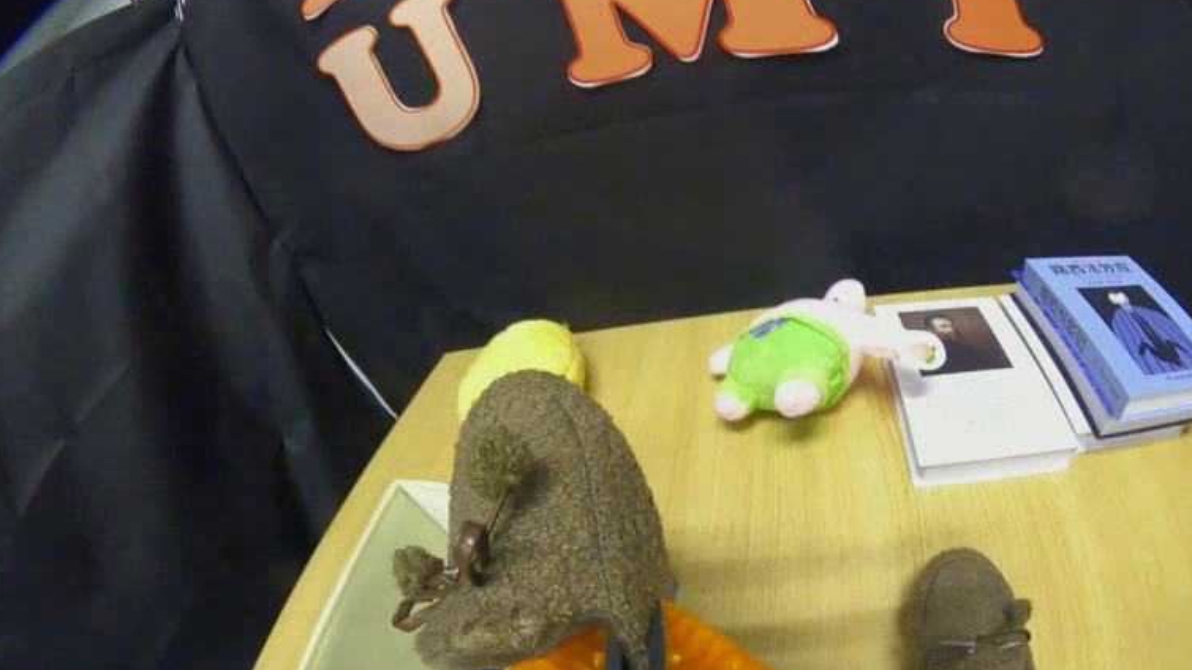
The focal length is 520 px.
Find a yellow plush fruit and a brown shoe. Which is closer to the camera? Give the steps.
Yellow plush fruit: pixel (535, 343), depth ≈ 60.8 cm
Brown shoe: pixel (971, 640), depth ≈ 21.9 cm
Comparison: 21.9 < 60.8
Closer: brown shoe
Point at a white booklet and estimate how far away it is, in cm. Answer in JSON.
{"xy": [984, 427], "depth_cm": 39.6}
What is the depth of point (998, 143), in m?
0.51
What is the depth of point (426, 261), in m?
0.87
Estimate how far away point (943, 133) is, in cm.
52.8
